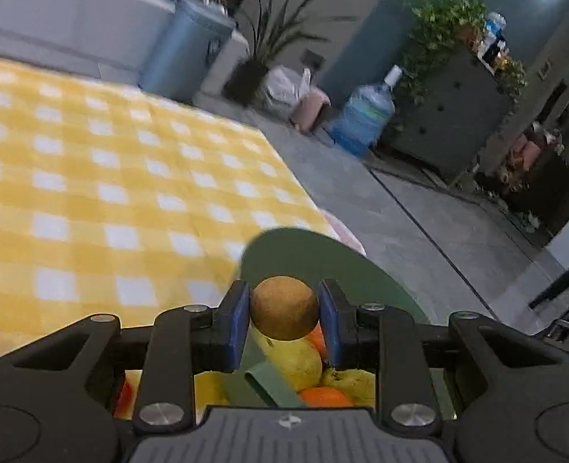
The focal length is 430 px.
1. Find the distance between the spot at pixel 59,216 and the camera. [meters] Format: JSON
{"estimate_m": 0.31}
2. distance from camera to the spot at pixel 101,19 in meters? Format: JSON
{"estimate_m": 1.36}
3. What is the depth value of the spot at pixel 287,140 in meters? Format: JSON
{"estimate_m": 2.01}
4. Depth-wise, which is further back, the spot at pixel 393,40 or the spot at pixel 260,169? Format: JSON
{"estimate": "spot at pixel 393,40"}
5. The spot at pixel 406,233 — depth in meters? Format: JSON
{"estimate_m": 1.96}
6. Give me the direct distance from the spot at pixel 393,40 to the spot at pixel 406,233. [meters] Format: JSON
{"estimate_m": 1.30}
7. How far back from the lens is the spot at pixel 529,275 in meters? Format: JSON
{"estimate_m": 2.85}
